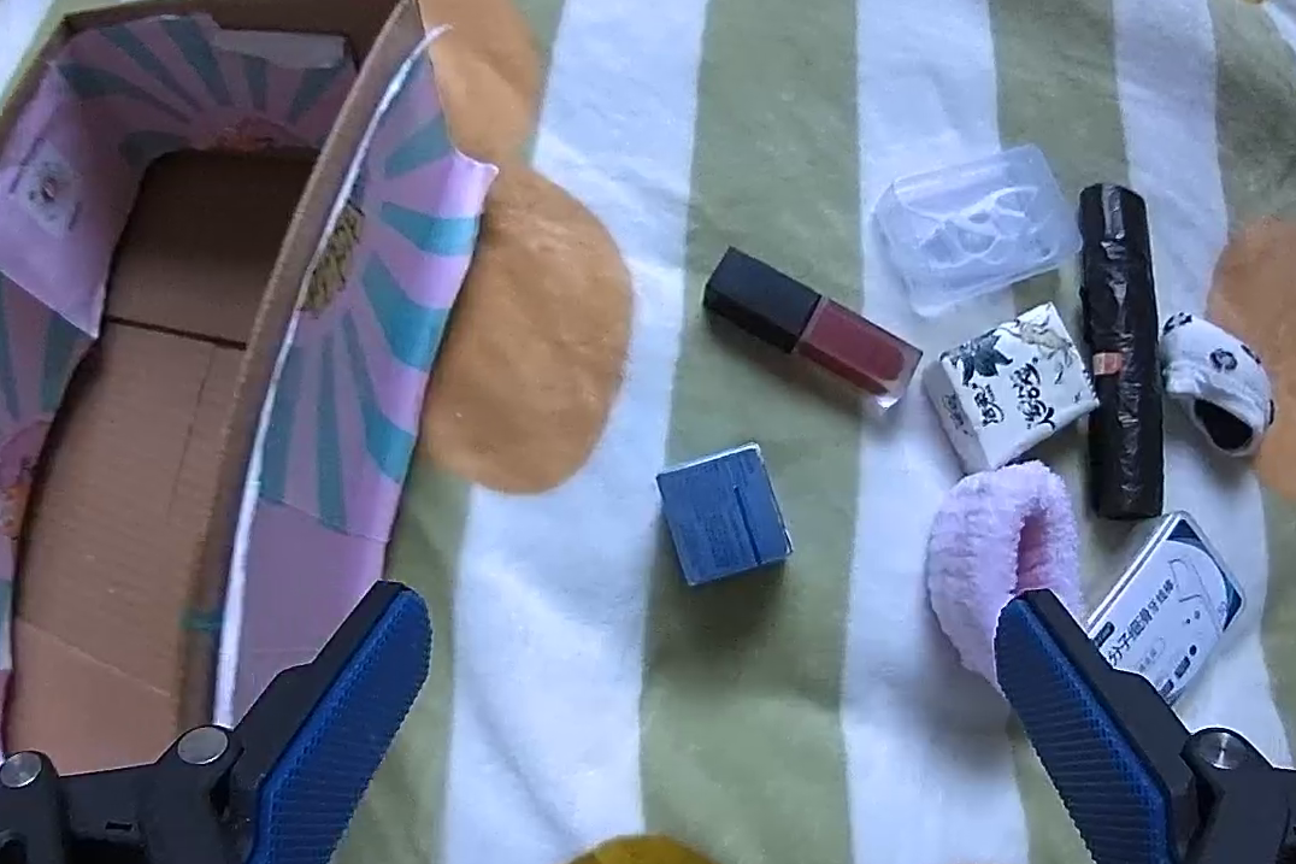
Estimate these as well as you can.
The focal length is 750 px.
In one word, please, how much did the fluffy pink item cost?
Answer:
Unknown
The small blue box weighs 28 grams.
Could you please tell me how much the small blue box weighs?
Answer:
The small blue box weighs 28 grams.
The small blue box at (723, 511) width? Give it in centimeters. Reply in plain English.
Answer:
The real-world width of the small blue box at (723, 511) is close to 3.8 centimetres.
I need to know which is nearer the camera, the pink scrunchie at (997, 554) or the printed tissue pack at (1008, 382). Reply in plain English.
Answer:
In the depth comparison of the pink scrunchie at (997, 554) and the printed tissue pack at (1008, 382), the closer one is the pink scrunchie.
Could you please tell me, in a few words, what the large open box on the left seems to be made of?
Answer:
Corrugated cardboard
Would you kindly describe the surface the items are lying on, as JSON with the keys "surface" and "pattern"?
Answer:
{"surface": "soft fabric, like a blanket", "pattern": "green and white stripes with orange shapes"}
